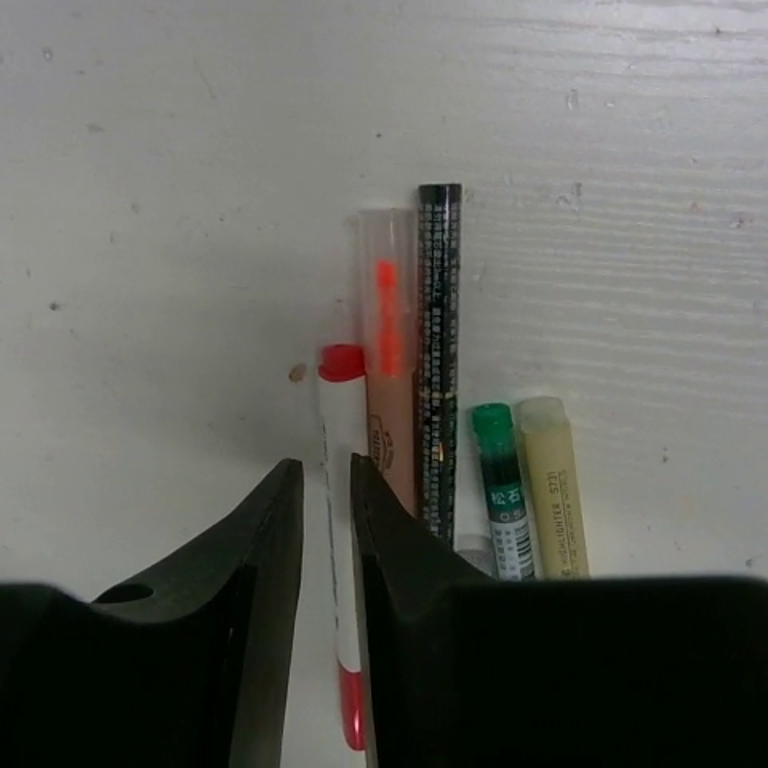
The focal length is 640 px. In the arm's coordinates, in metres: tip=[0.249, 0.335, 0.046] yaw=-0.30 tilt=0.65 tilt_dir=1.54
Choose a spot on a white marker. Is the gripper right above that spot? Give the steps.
White marker: pixel (327, 468)
Where the gripper would land: (337, 453)
Error right in the image ≈ -0.004 m
Error up in the image ≈ -0.005 m
Image right, in the arm's axes = (cos(yaw), sin(yaw)) = (cos(-0.30), sin(-0.30)) = (0.955, -0.296)
Image up, in the arm's axes = (-sin(yaw), cos(yaw)) = (0.296, 0.955)
Move = error right · image right + error up · image up = -0.004 · (0.955, -0.296) + (-0.005) · (0.296, 0.955) = (-0.005, -0.004) m
Goal = tip + move = (0.249, 0.335) + (-0.005, -0.004) = (0.244, 0.331) m
Distance to move = √((-0.005)² + (-0.004)²) = 0.006 m
Lined up (within 0.02 m)? 0.006 < 0.02, so yes
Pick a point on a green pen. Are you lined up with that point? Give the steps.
Green pen: pixel (498, 480)
Where the gripper would land: (337, 453)
Error right in the image ≈ 0.039 m
Error up in the image ≈ -0.006 m
Image right, in the arm's axes = (cos(yaw), sin(yaw)) = (cos(-0.30), sin(-0.30)) = (0.955, -0.296)
Image up, in the arm's axes = (-sin(yaw), cos(yaw)) = (0.296, 0.955)
Move = error right · image right + error up · image up = 0.039 · (0.955, -0.296) + (-0.006) · (0.296, 0.955) = (0.035, -0.017) m
Goal = tip + move = (0.249, 0.335) + (0.035, -0.017) = (0.284, 0.318) m
Distance to move = √(0.035² + (-0.017)²) = 0.039 m
Lined up (within 0.02 m)? 0.039 ≥ 0.02, so no
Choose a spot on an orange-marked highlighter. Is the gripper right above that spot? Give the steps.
Orange-marked highlighter: pixel (384, 320)
Where the gripper would land: (337, 453)
Error right in the image ≈ 0.011 m
Error up in the image ≈ 0.034 m
Image right, in the arm's axes = (cos(yaw), sin(yaw)) = (cos(-0.30), sin(-0.30)) = (0.955, -0.296)
Image up, in the arm's axes = (-sin(yaw), cos(yaw)) = (0.296, 0.955)
Move = error right · image right + error up · image up = 0.011 · (0.955, -0.296) + 0.034 · (0.296, 0.955) = (0.021, 0.029) m
Goal = tip + move = (0.249, 0.335) + (0.021, 0.029) = (0.270, 0.364) m
Distance to move = √(0.021² + 0.029²) = 0.036 m
Lined up (within 0.02 m)? 0.036 ≥ 0.02, so no
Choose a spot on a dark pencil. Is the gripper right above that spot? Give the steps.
Dark pencil: pixel (439, 320)
Where the gripper would land: (337, 453)
Error right in the image ≈ 0.024 m
Error up in the image ≈ 0.034 m
Image right, in the arm's axes = (cos(yaw), sin(yaw)) = (cos(-0.30), sin(-0.30)) = (0.955, -0.296)
Image up, in the arm's axes = (-sin(yaw), cos(yaw)) = (0.296, 0.955)
Move = error right · image right + error up · image up = 0.024 · (0.955, -0.296) + 0.034 · (0.296, 0.955) = (0.033, 0.025) m
Goal = tip + move = (0.249, 0.335) + (0.033, 0.025) = (0.282, 0.360) m
Distance to move = √(0.033² + 0.025²) = 0.041 m
Lined up (within 0.02 m)? 0.041 ≥ 0.02, so no
